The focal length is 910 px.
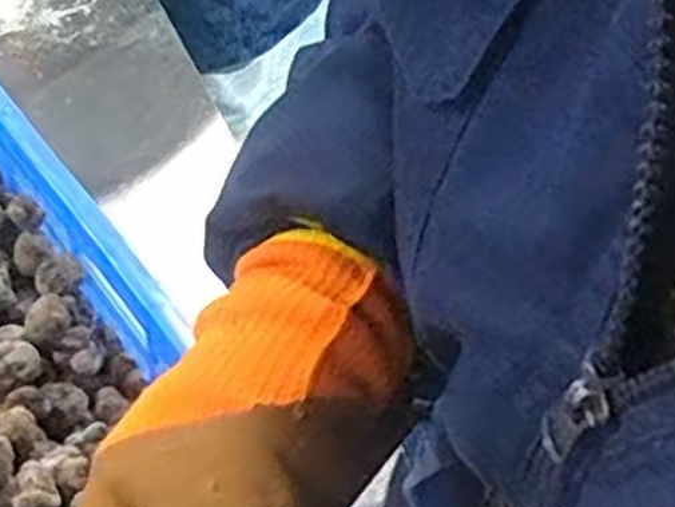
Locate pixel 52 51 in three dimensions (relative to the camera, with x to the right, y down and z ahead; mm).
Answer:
(-251, -179, 763)

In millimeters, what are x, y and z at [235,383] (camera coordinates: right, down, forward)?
(-32, 39, 278)

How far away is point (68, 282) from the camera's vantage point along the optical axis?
568 millimetres

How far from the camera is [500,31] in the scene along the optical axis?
21.0cm

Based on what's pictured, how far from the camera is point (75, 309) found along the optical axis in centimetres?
56.6

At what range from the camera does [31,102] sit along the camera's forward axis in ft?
2.35

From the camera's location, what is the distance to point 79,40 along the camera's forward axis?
775 millimetres

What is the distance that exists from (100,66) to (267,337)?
53.7 cm

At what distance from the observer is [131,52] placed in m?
0.76

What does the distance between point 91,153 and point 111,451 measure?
468 millimetres

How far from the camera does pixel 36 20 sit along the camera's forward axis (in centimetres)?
78.6

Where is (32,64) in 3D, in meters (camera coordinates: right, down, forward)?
(-0.265, -0.165, 0.750)

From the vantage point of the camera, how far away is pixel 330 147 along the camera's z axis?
0.32 meters

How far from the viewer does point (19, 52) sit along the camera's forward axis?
75.5 centimetres
